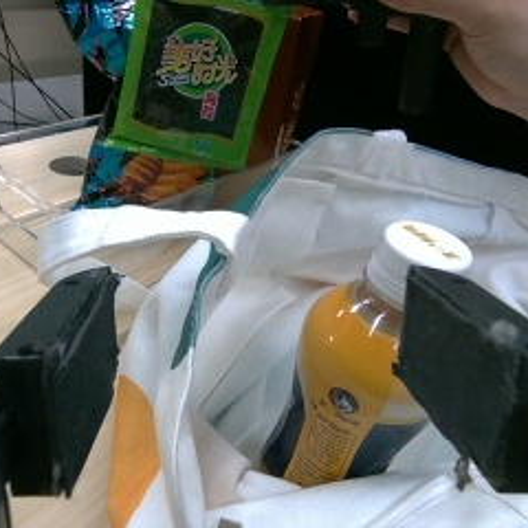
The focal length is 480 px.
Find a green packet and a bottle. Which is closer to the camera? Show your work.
Green packet: at (203, 45), depth: about 33.9 cm
Bottle: at (353, 419), depth: about 17.4 cm
Comparison: 17.4 < 33.9
Answer: bottle
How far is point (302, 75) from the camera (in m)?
0.406
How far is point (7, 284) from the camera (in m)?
0.357
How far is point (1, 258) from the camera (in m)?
0.381
